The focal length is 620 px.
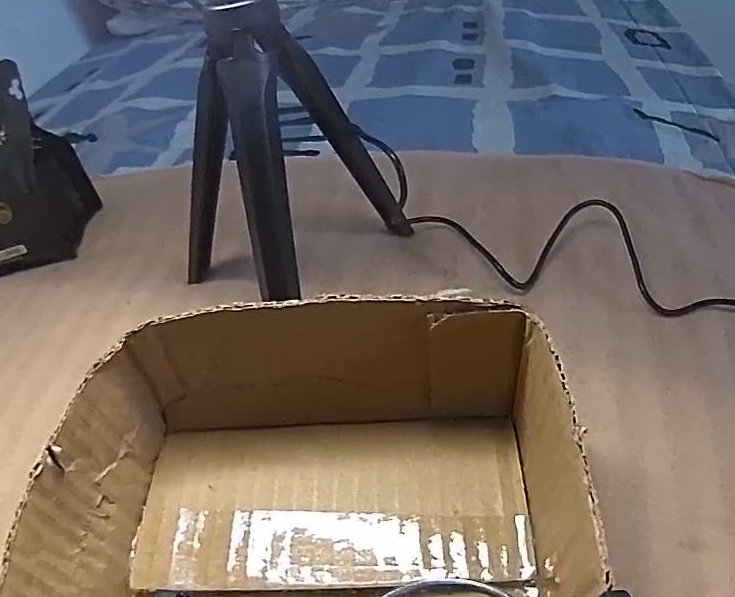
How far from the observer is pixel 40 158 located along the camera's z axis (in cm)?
36.9

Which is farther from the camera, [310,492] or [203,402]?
[203,402]

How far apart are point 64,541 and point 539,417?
174mm

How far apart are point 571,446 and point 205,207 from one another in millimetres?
236

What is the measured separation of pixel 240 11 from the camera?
235 mm

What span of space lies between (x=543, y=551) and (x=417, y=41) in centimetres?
66.8

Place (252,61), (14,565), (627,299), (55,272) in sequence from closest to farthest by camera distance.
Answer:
(14,565), (252,61), (627,299), (55,272)

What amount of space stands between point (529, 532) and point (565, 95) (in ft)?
1.520

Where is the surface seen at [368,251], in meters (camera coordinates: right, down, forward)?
(0.000, -0.028, 0.362)

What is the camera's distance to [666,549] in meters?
0.198

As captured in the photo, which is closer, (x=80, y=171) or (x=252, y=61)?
(x=252, y=61)

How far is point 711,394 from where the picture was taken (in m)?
0.252

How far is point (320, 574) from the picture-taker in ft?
0.663

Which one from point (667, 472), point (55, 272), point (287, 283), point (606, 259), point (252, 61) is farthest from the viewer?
point (55, 272)

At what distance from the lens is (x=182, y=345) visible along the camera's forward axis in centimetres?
23.9

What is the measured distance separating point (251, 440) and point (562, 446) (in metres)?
0.134

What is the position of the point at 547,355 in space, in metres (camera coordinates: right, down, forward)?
(0.060, 0.018, 0.198)

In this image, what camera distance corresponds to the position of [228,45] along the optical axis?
24.3 centimetres

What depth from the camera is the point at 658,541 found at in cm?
20.2

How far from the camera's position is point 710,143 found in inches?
18.29

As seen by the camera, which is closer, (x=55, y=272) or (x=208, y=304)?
(x=208, y=304)

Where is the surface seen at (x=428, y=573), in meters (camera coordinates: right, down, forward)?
(0.021, 0.095, 0.198)

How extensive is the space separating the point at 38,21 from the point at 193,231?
866 millimetres
